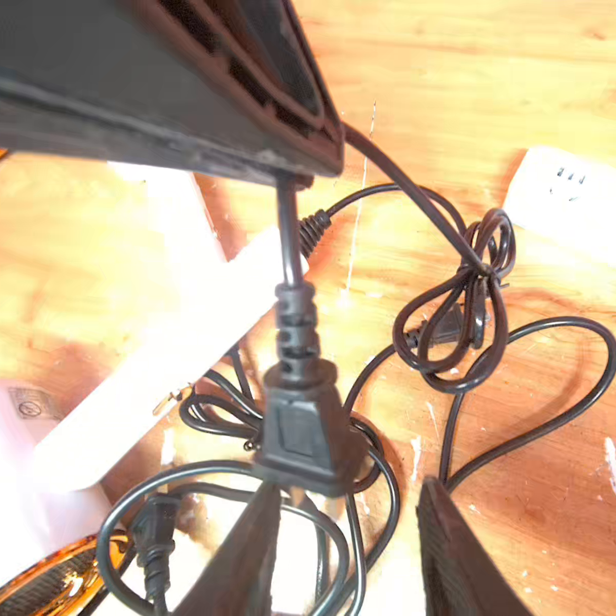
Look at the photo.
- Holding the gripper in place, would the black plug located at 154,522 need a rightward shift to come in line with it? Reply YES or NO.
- YES.
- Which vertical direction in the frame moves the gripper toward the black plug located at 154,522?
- Down.
